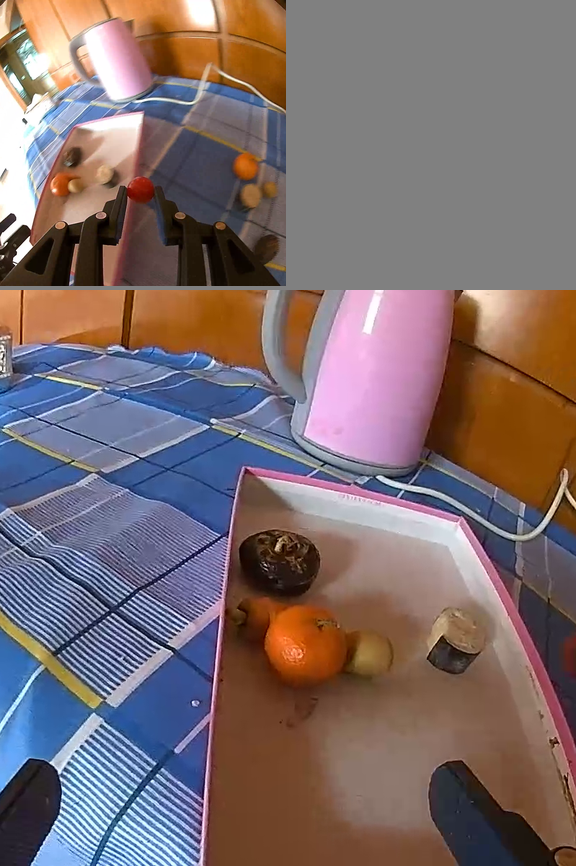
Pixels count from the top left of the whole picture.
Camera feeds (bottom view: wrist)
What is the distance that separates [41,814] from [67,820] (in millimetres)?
91

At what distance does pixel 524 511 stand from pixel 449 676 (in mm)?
351

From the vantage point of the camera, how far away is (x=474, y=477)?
515 mm

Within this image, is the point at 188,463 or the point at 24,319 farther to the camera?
the point at 24,319

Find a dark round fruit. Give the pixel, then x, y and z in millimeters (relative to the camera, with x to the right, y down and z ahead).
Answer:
(280,561), at (-4, -10, 248)

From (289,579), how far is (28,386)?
0.501 m

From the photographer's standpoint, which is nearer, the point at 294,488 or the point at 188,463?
the point at 294,488

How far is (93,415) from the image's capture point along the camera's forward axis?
1.413ft

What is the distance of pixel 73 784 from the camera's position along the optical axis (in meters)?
0.153

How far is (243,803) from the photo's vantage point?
157 mm

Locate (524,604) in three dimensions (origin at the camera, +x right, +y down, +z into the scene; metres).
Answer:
(0.199, 0.017, 0.334)

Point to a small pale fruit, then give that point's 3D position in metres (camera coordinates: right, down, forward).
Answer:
(368, 654), at (0.039, 0.036, 0.210)

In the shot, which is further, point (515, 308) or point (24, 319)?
point (24, 319)

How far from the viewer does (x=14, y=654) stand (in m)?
0.185

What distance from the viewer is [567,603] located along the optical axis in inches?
14.37

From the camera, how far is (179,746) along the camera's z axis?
0.170 meters

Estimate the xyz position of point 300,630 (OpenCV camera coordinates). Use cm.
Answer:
(0.6, 2.3, 19.3)

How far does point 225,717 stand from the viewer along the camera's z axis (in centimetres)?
18.6

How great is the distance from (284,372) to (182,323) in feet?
1.272

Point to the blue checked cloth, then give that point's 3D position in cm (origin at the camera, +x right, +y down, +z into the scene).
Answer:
(17, 576), at (-15.4, -0.4, 22.1)

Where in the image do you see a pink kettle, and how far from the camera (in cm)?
(374,361), 36.6 cm
